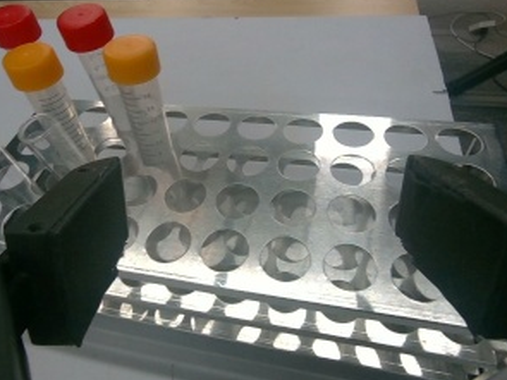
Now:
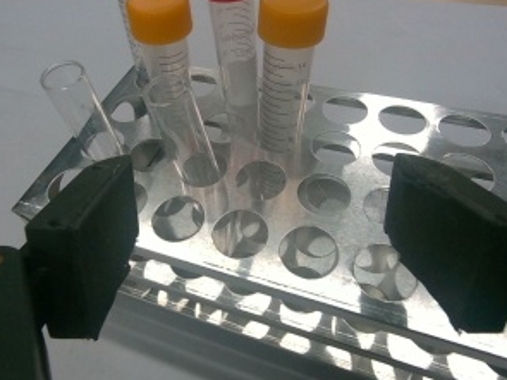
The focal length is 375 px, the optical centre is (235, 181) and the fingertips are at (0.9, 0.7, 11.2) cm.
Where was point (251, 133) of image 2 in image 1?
[137, 152]
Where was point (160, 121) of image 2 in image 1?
[47, 152]
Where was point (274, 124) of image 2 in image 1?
[144, 143]
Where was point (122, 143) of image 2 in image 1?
[28, 173]
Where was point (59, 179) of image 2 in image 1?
out of view
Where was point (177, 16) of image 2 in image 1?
[46, 67]
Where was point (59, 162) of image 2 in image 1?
out of view
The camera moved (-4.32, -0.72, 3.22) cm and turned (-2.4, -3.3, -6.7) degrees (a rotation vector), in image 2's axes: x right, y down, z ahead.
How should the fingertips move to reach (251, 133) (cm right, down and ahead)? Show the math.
Match in image 1: (137, 152)
Lens distortion: small
With the camera's turn undone = (137, 152) rotated by (2.4, 3.3, 6.7) degrees = (164, 127)
Shift in x = 164 - 251 = -87 px
Pixels from centre = 164 - 235 = -71 px
Depth = (focal length * move right - pixels from centre * move ahead) / shift = (375 * (-4.32) - (-71) * 3.22) / (-87) = (-1620 - (-228.62)) / (-87) = -1391.38 / (-87) = 16.0 cm
Right of the camera = (x - centre x) * depth / focal length = (251 - 235) * 16.0 / 375 = 0.7 cm
Down from the camera = (y - centre y) * depth / focal length = (133 - 181) * 16.0 / 375 = -2.0 cm
Offset = (right, down, depth) - fingertips = (0.7, -2.0, 16.0) - (0.9, 0.7, 11.2) = (-0.2, -2.7, 4.8) cm
Between the fingers? no
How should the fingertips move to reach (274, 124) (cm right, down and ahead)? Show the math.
Match in image 1: (144, 143)
Lens distortion: small
With the camera's turn undone = (144, 143) rotated by (2.4, 3.3, 6.7) degrees = (172, 119)
Shift in x = 172 - 274 = -102 px
Pixels from centre = 172 - 235 = -63 px
Depth = (focal length * move right - pixels from centre * move ahead) / shift = (375 * (-4.32) - (-63) * 3.22) / (-102) = (-1620 - (-202.86)) / (-102) = -1417.14 / (-102) = 13.9 cm
Right of the camera = (x - centre x) * depth / focal length = (274 - 235) * 13.9 / 375 = 1.4 cm
Down from the camera = (y - centre y) * depth / focal length = (124 - 181) * 13.9 / 375 = -2.1 cm
Offset = (right, down, depth) - fingertips = (1.4, -2.1, 13.9) - (0.9, 0.7, 11.2) = (0.5, -2.8, 2.7) cm
Between the fingers? no
